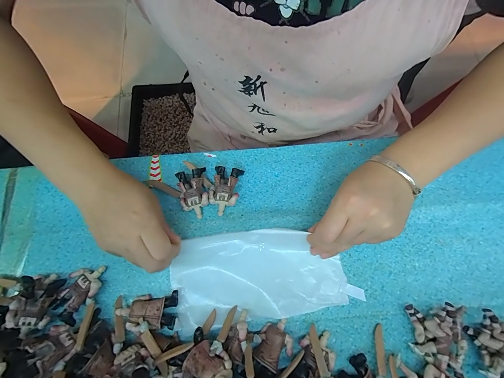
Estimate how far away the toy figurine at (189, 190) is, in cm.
29.7
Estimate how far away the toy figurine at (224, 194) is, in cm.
30.2
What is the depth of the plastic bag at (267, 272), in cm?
27.2
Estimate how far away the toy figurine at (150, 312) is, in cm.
25.9
